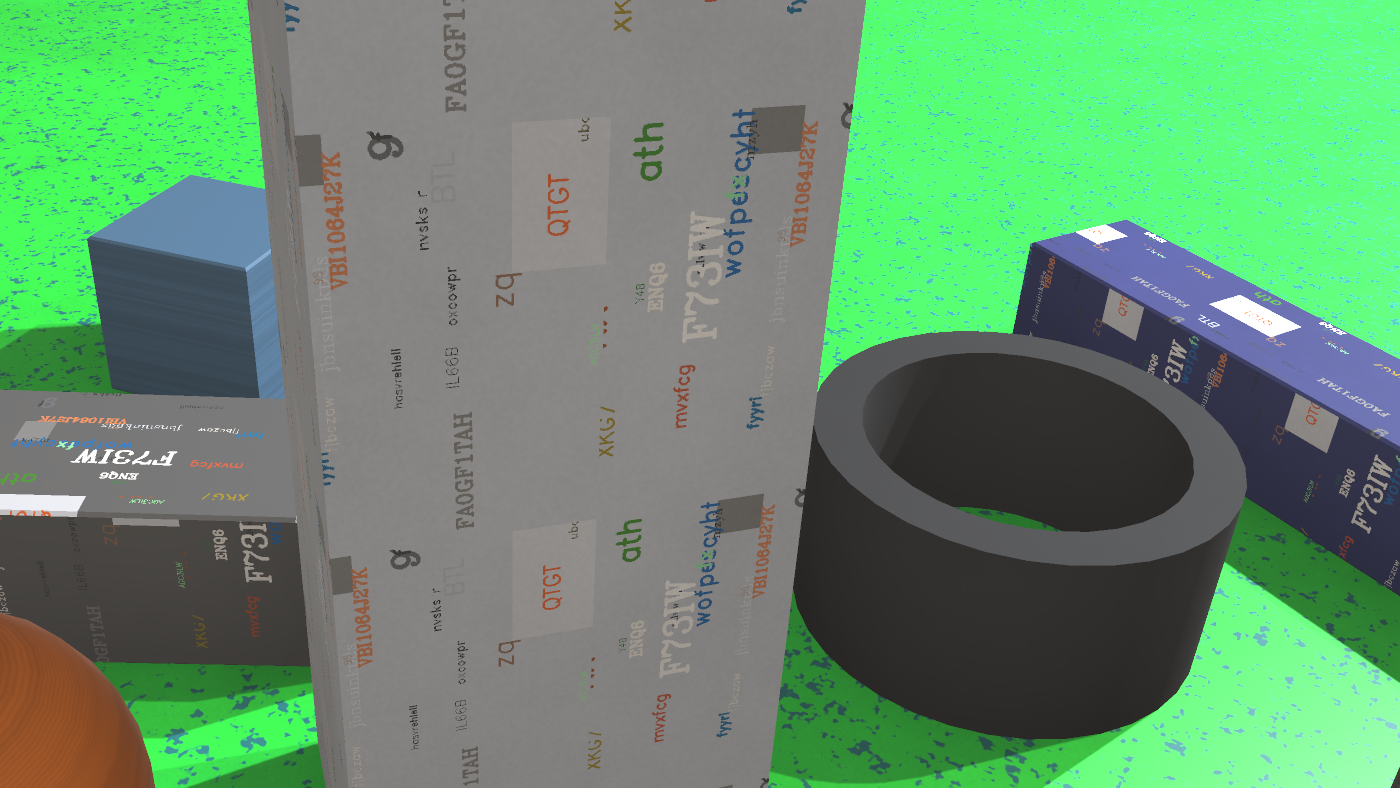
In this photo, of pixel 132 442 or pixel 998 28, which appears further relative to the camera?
pixel 998 28

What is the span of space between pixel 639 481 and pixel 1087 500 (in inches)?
8.03

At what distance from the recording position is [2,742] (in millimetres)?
214

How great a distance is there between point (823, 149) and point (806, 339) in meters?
0.028

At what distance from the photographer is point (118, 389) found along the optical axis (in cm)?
41.6

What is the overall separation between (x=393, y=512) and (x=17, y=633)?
8.2cm

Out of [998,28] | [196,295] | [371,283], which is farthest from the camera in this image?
[998,28]

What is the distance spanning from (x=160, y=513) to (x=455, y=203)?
0.158 metres

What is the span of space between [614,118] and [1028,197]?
17.06 inches

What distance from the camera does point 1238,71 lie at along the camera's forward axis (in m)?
0.746

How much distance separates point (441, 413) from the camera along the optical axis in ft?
0.626

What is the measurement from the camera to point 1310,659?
13.76 inches

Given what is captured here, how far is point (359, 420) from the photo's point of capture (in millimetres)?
187

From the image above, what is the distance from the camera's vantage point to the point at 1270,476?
398 mm

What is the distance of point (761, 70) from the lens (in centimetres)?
18.1

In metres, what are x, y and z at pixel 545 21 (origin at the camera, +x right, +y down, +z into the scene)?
(-0.018, -0.043, 0.168)

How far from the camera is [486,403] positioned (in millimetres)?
192

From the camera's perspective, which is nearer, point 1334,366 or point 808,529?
point 808,529

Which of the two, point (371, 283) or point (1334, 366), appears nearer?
point (371, 283)

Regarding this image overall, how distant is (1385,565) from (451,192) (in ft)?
0.965

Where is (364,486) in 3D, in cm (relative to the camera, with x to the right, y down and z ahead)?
(-4.4, 1.2, 19.2)

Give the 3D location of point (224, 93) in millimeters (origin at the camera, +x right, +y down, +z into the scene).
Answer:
(-204, -129, 625)

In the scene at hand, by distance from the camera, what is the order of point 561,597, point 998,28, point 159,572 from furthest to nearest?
1. point 998,28
2. point 159,572
3. point 561,597
